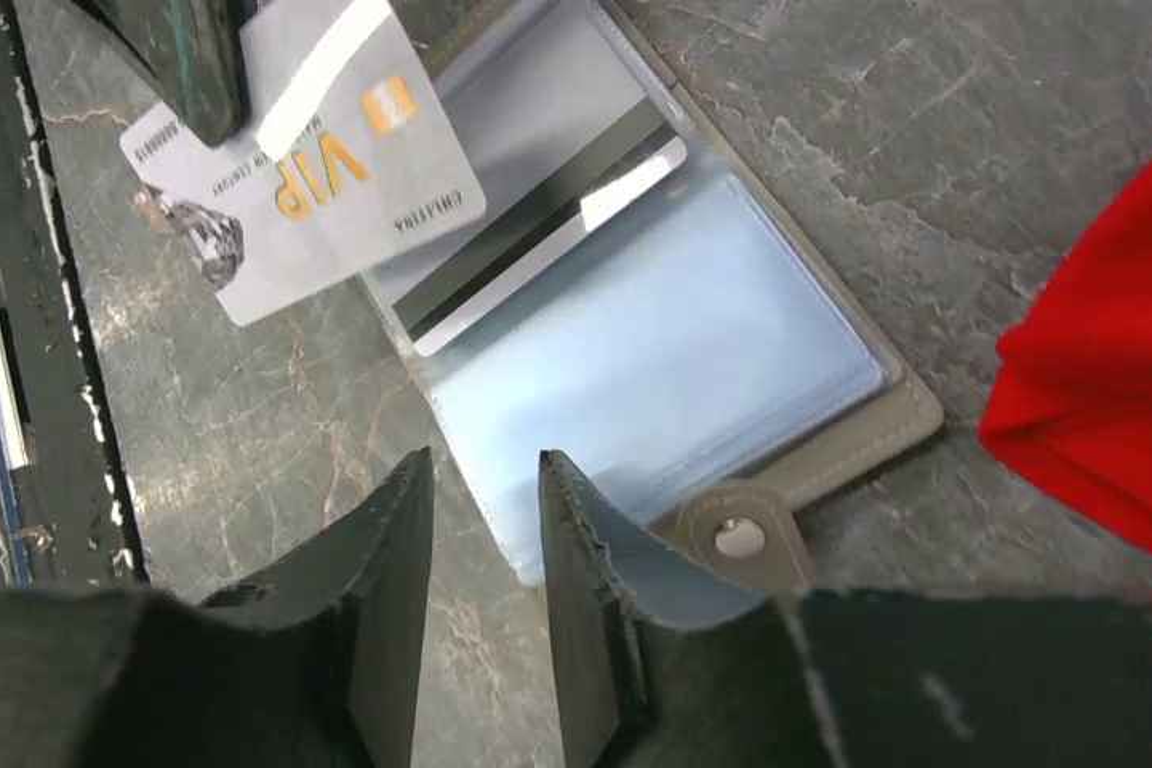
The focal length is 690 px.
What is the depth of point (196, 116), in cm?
14.6
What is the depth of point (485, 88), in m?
0.184
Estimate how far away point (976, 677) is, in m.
0.031
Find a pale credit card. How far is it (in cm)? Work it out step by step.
Position in the image: (338, 184)
Edge pixels: (243, 49), (355, 272)
Size in pixels = sqrt((355 - 243)^2 + (272 - 49)^2) = 250 px
True size ≈ 5.1 cm
Depth = focal length * true size / size in pixels = 690 * 5.1 / 250 = 14.1 cm
